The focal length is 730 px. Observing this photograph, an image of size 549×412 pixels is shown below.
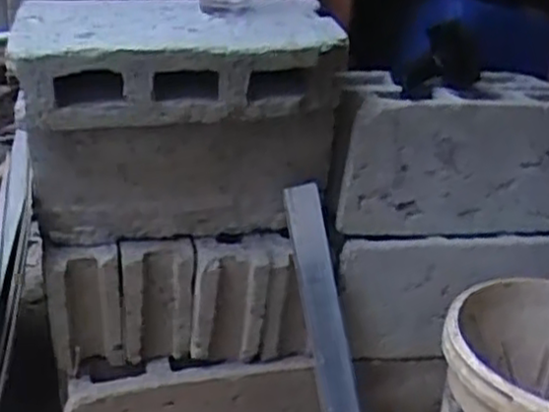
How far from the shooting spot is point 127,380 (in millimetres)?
1067

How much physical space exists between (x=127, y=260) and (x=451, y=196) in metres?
0.468

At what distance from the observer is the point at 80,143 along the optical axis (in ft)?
2.976

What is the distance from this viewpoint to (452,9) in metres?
1.121

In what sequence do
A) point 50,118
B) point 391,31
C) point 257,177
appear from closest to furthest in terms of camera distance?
point 50,118, point 257,177, point 391,31

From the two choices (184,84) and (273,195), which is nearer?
(184,84)

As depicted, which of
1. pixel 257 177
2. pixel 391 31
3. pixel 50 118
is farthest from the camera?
pixel 391 31

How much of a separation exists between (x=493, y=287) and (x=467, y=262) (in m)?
0.052

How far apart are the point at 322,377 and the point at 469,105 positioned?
432mm

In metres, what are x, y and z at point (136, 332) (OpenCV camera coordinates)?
(-0.199, 0.182, 1.055)

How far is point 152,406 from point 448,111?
604 mm

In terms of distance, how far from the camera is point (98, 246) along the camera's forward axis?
1000mm

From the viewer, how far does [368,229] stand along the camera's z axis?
1050mm

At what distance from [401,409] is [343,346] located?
21.7 cm

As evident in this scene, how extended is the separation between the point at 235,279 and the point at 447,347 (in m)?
0.308

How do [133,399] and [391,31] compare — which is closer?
[133,399]

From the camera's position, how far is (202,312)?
3.388 feet

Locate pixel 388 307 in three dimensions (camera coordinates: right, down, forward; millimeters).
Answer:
(168, 148, 1081)

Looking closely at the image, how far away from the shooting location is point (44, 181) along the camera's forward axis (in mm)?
945

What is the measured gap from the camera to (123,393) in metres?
1.052

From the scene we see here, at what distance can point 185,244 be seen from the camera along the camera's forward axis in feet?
3.403

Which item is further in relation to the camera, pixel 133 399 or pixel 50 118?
pixel 133 399

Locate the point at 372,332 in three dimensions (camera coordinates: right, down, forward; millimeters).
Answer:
(147, 191, 1110)
